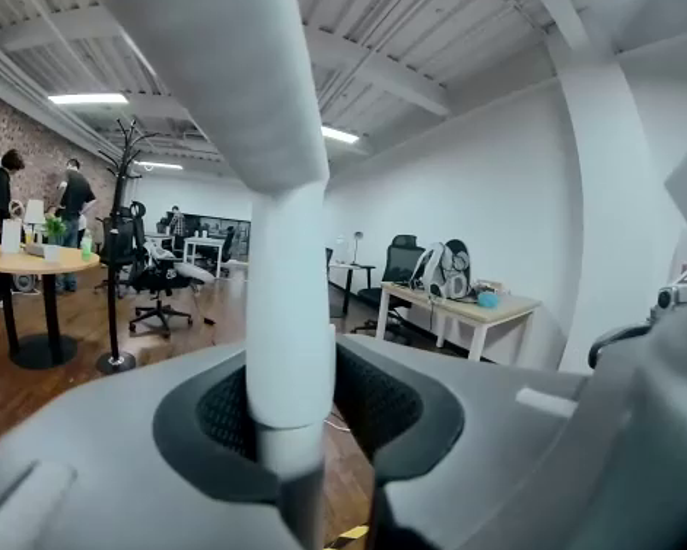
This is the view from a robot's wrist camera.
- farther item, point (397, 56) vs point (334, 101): Point (334, 101).
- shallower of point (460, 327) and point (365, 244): Point (460, 327).
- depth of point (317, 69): 180 centimetres.
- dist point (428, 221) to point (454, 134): 109 centimetres.
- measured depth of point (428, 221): 271 centimetres.
